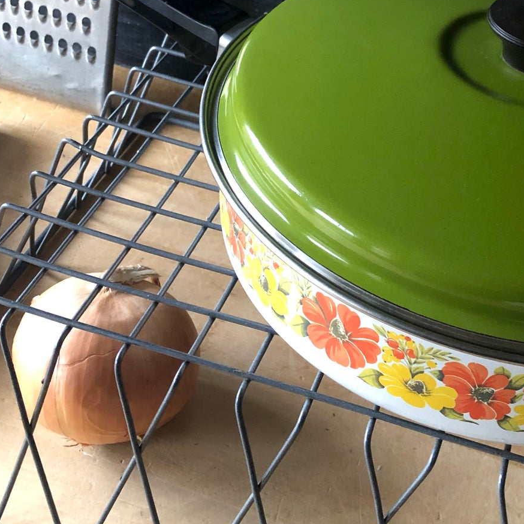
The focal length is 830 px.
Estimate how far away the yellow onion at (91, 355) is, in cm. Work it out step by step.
Edges: (12, 365), (196, 365)
Real size ≈ 14.1 cm
Apparent size = 196 - 12 = 184 px
Depth = focal length × real size / apparent size = 830 × 14.1 / 184 = 63.6 cm
